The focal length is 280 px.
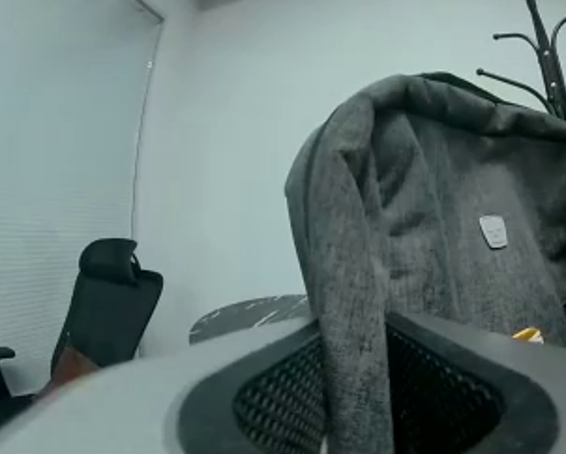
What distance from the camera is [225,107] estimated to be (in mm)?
1733

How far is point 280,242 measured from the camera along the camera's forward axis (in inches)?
62.42

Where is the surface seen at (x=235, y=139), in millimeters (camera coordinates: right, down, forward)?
(-303, -520, 1699)

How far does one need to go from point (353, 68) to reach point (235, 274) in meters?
1.372

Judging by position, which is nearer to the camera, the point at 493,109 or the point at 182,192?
the point at 493,109

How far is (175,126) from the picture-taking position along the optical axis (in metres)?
1.895

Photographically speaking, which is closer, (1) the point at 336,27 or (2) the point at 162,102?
(1) the point at 336,27

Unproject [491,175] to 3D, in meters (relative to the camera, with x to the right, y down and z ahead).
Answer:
(0.132, -0.030, 0.146)

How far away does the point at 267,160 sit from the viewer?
1612 mm

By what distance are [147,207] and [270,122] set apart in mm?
906

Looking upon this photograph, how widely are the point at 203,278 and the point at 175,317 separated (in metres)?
0.373

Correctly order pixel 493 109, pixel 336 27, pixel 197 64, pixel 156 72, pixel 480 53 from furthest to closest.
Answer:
pixel 197 64
pixel 156 72
pixel 336 27
pixel 480 53
pixel 493 109

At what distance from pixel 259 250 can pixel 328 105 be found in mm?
899

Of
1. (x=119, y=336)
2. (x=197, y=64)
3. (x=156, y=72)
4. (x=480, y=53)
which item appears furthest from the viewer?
(x=197, y=64)

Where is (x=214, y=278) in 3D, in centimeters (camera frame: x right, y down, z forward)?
(-41.2, 31.1, 175.8)

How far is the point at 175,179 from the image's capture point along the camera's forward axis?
6.172 feet

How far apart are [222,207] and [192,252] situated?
1.161ft

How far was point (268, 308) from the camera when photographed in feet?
4.300

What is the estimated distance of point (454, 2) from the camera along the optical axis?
3.731 ft

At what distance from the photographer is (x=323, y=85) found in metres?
1.473

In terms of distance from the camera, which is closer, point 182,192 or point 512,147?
point 512,147

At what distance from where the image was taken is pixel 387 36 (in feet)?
4.316

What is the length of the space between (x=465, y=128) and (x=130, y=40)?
6.412 feet
